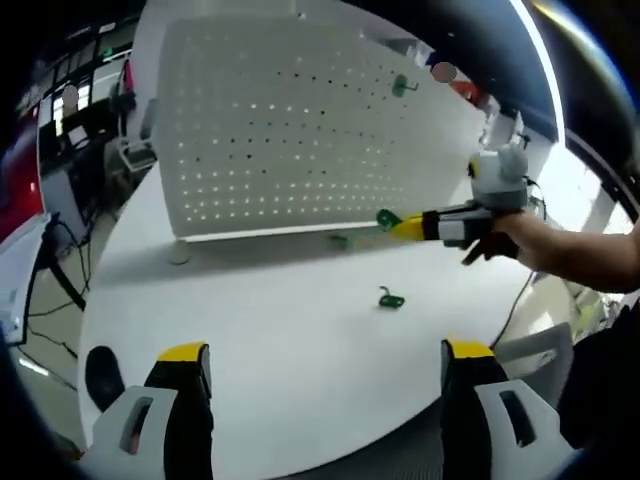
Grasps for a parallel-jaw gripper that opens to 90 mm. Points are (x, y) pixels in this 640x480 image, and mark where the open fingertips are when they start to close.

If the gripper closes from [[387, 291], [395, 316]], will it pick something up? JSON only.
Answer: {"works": true}

